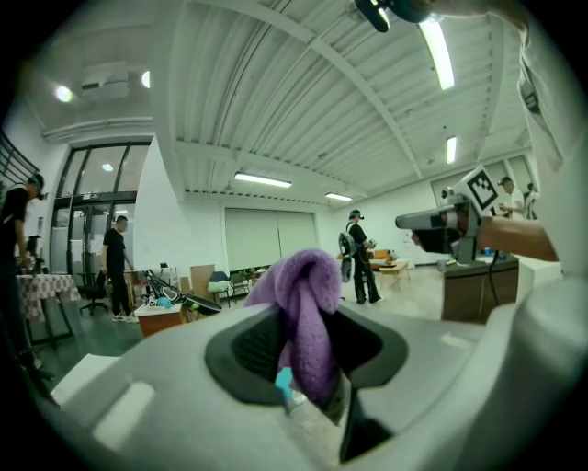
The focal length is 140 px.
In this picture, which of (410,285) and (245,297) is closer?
(410,285)

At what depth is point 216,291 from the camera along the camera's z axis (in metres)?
2.67

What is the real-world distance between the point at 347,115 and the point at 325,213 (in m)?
4.78

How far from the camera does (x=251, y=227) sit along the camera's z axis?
422.1cm

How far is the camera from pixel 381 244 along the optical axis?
4.58m

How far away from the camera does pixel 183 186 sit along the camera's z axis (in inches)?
103.88

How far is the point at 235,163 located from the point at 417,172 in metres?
4.40

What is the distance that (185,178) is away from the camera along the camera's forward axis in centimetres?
246.4

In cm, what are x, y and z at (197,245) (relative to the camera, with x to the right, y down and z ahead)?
(-262.8, 30.9, 307.1)

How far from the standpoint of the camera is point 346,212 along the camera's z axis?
18.463ft

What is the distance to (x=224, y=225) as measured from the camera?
3599mm

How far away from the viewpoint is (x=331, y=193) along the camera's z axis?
3.87m

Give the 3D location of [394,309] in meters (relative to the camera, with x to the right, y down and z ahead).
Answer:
(1.506, 1.218, 1.790)

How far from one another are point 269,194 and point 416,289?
14.964 feet

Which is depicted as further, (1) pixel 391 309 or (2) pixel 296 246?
(2) pixel 296 246

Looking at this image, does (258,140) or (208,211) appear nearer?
(258,140)

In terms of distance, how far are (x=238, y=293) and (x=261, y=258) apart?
1.25 meters

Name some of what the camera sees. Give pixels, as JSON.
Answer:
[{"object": "cloth", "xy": [308, 304]}]
